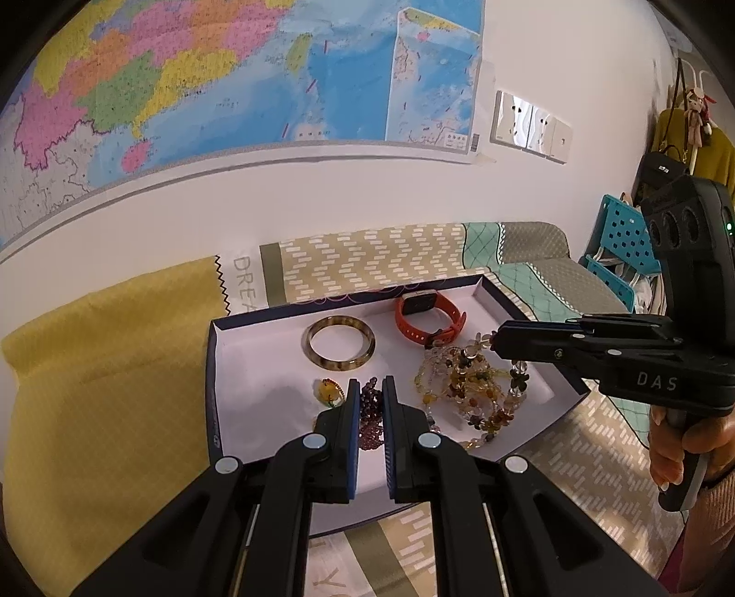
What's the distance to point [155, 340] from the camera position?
235 millimeters, roughly.

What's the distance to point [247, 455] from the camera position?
167 millimeters, roughly.

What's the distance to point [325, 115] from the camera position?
238 millimeters, roughly.

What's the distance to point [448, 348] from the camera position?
244 millimeters, roughly.

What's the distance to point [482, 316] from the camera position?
301 millimeters, roughly.

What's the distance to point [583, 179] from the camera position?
475 millimeters, roughly.

